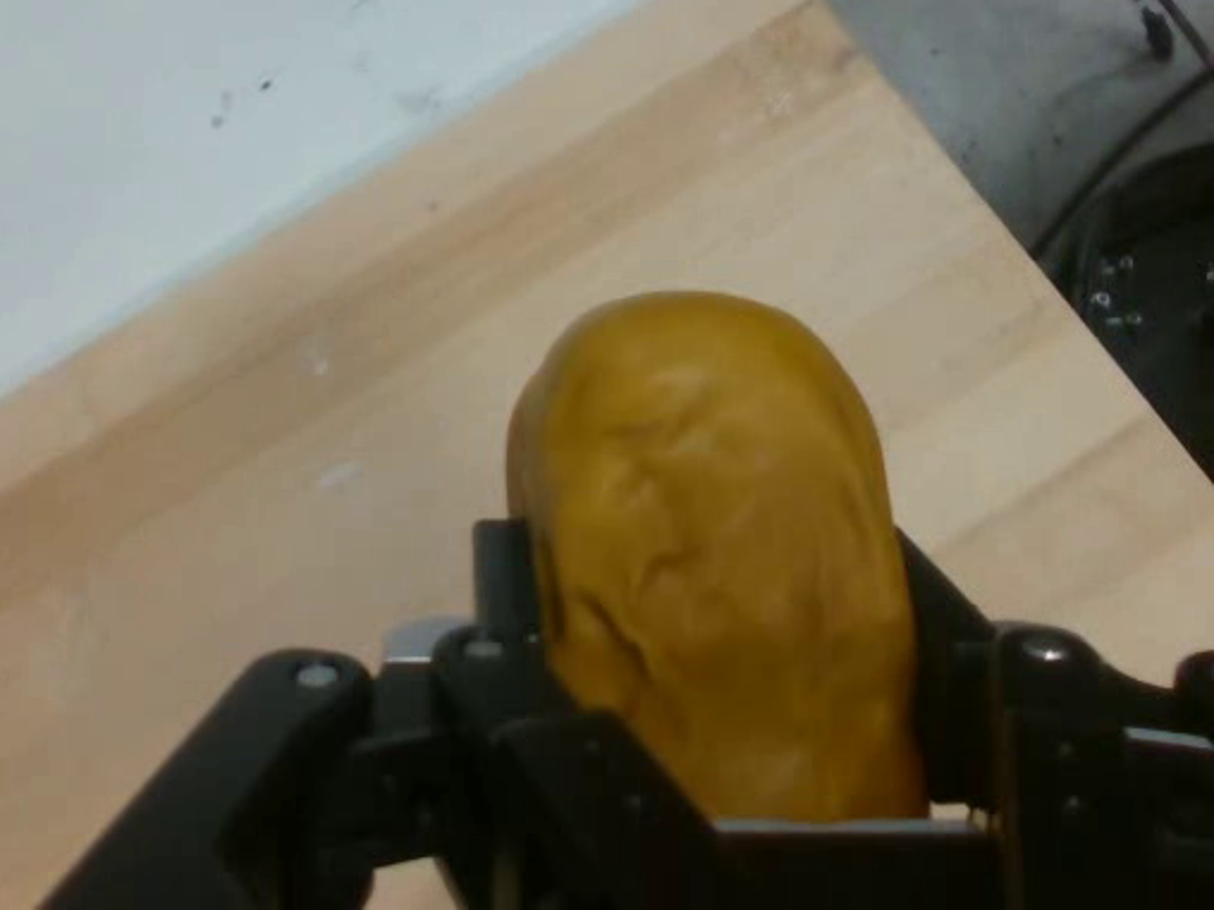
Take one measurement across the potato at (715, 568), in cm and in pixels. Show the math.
True size ≈ 3.9 cm
Endpoints: (542, 601), (896, 534)
Size in pixels = √((896 − 542)² + (601 − 534)²) = 360 px
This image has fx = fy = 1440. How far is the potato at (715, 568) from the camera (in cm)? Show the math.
Distance from the camera = focal length × true size / size in pixels = 1440 × 3.9 / 360 = 15.6 cm
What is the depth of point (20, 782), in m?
0.31
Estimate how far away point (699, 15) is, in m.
0.34
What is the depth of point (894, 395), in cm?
31.2
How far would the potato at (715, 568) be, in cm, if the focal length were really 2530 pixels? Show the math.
Distance from the camera = focal length × true size / size in pixels = 2530 × 3.9 / 360 = 27.4 cm
